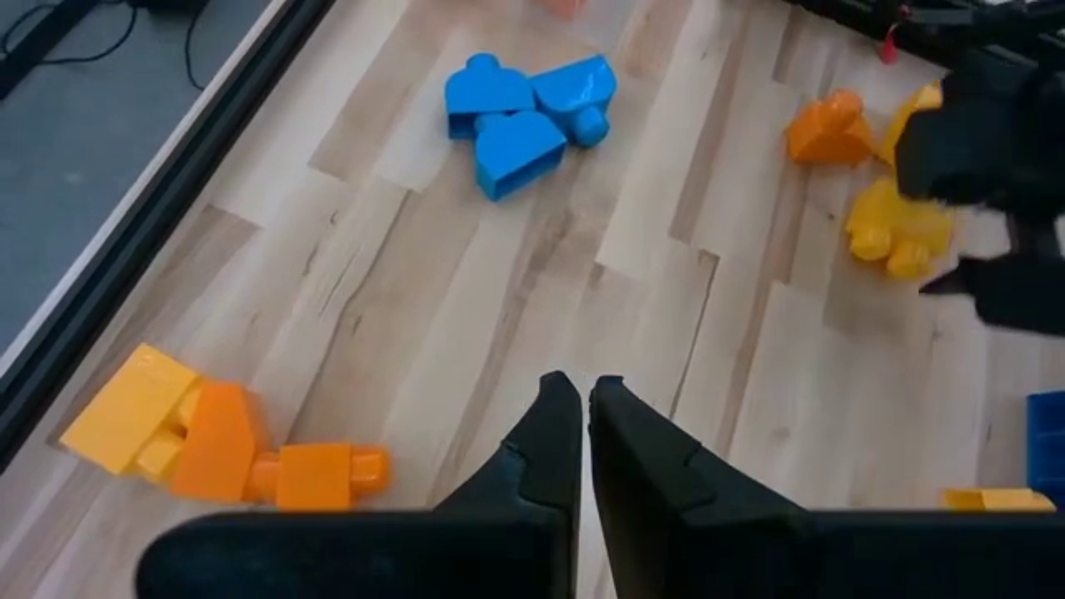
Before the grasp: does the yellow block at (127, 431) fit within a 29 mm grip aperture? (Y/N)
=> N.
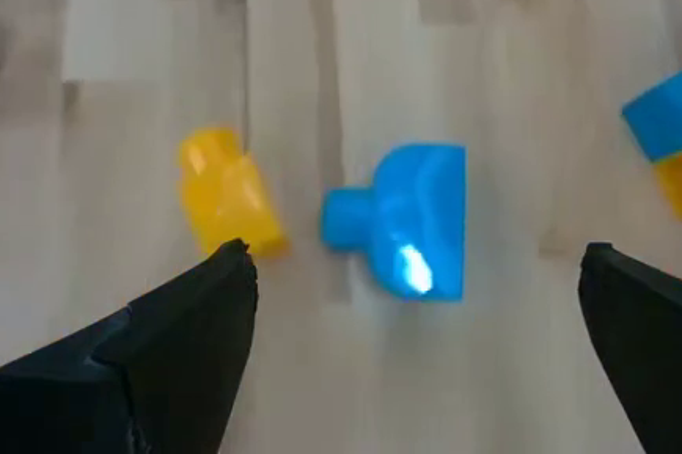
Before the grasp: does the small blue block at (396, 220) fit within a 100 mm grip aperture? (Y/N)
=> Y.
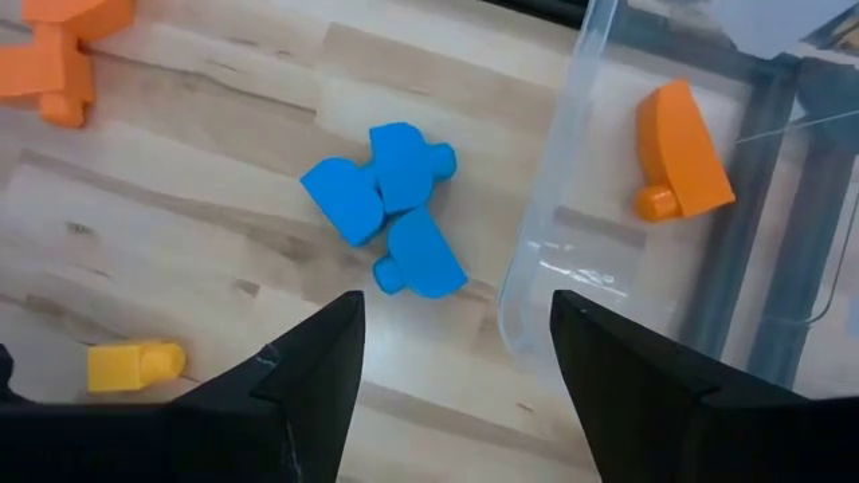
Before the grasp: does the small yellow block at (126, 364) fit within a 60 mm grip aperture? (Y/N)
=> Y.
